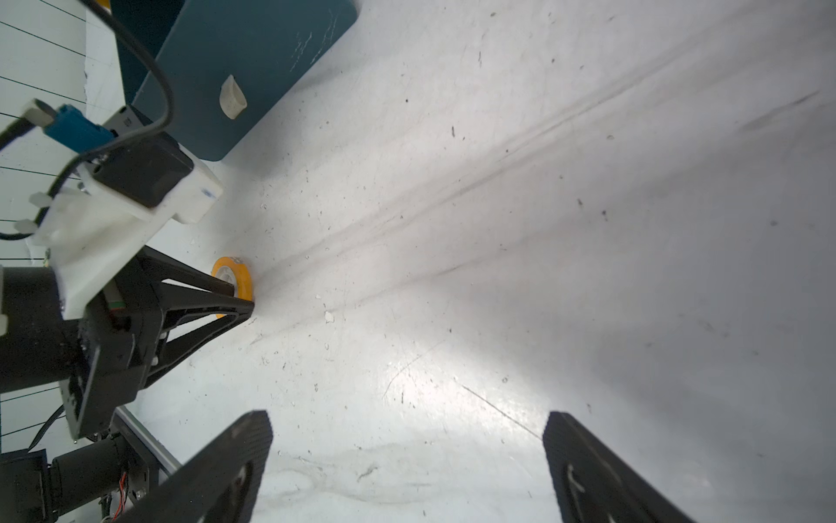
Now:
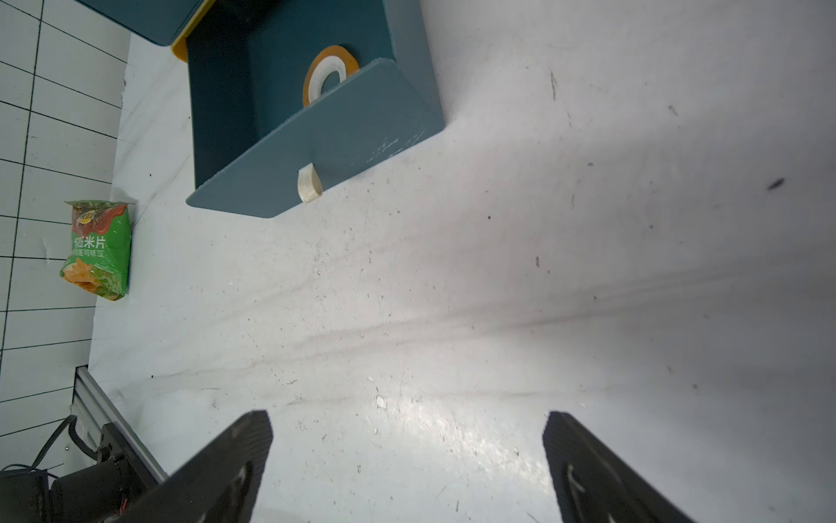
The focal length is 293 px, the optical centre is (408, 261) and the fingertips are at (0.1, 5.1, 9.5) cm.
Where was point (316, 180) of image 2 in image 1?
[239, 93]
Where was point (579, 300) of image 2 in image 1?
[493, 157]
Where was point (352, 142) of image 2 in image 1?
[264, 46]
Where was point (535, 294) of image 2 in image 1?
[453, 165]
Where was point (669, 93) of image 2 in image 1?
out of view
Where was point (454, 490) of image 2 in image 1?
[398, 383]
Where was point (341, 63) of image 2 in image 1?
out of view
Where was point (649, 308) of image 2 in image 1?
[557, 145]
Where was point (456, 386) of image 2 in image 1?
[391, 280]
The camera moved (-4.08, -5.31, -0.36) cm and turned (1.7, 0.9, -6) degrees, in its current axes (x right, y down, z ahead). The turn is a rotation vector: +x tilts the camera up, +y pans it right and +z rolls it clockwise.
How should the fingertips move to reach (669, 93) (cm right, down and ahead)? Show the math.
In image 1: out of view, so can't triangulate
Estimated depth ≈ 12.7 cm
Right of the camera ≈ 11.4 cm
Down from the camera ≈ -6.8 cm
From the fingertips = (right, down, depth) − fingertips = (11.4, -6.8, 12.7) − (0.1, 5.1, 9.5) = (11.3, -11.9, 3.2) cm
Is that point where the fingertips would close? no
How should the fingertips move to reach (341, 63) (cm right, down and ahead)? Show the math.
In image 1: out of view, so can't triangulate
Estimated depth ≈ 21.9 cm
Right of the camera ≈ -5.0 cm
Down from the camera ≈ -13.8 cm
From the fingertips = (right, down, depth) − fingertips = (-5.0, -13.8, 21.9) − (0.1, 5.1, 9.5) = (-5.1, -18.9, 12.4) cm
Is that point where the fingertips would close? no
